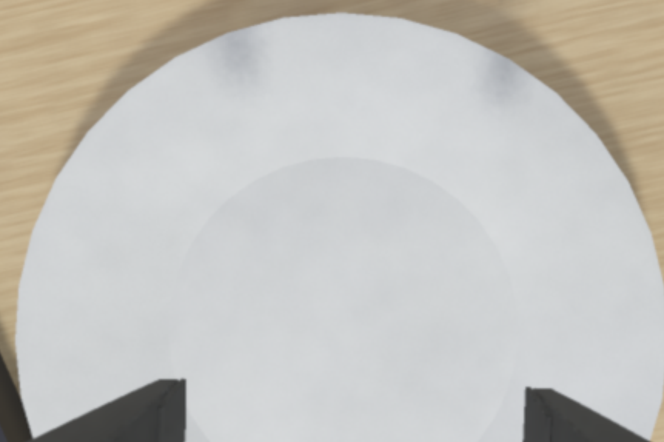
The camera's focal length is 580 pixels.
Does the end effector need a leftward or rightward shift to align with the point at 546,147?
Right, I think.

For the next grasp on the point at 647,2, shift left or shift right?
From what I can see, right.

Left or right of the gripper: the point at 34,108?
Left!

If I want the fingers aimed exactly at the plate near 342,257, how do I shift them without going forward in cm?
0.6 cm left and 2.2 cm up, then it's aligned.

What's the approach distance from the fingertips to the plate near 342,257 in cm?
Something like 9.3 cm.

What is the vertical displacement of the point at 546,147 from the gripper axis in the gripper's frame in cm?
6.6 cm up in the tool frame.

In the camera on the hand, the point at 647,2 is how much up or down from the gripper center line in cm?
12.4 cm up in the wrist view.

